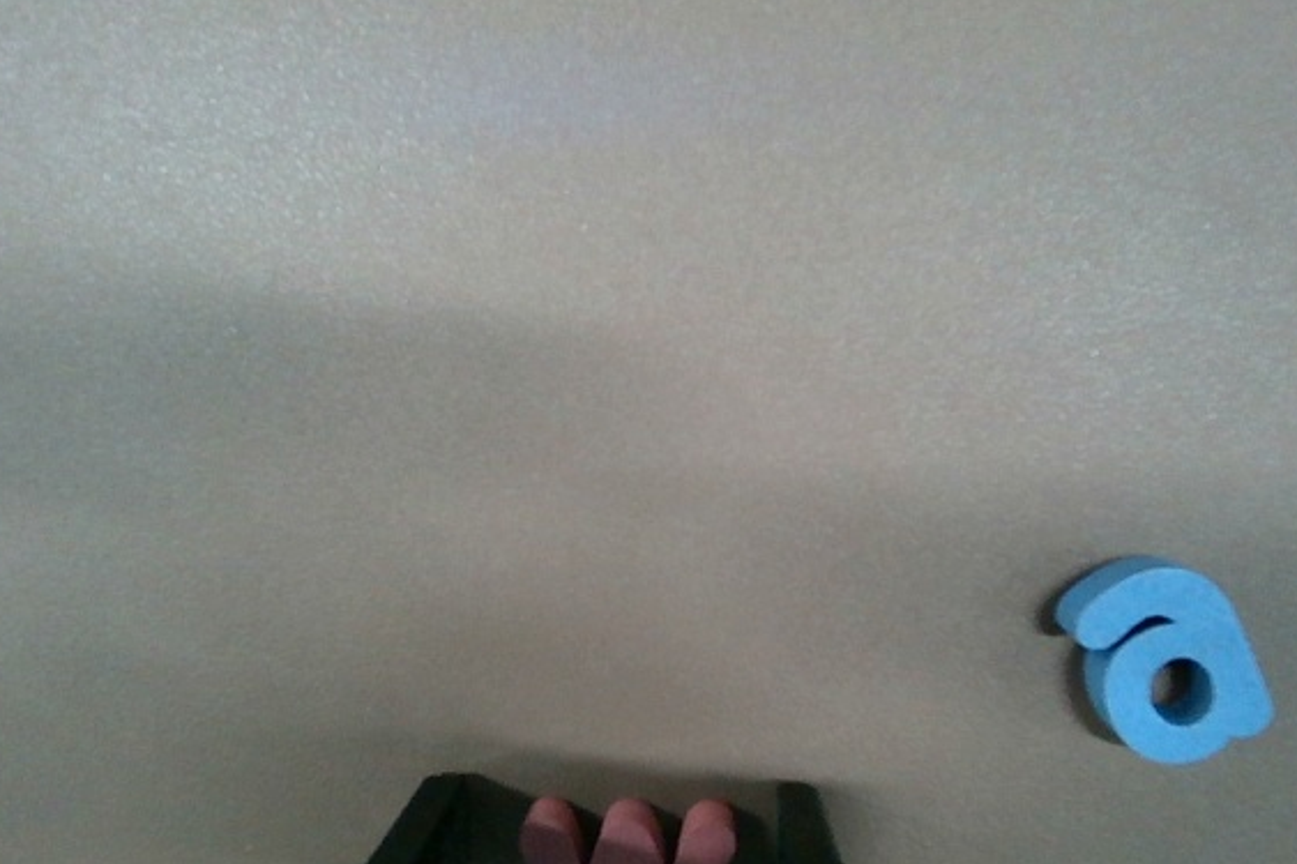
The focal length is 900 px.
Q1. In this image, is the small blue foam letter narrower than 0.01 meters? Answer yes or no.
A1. no

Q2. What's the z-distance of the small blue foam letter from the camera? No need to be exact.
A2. 0.14 meters

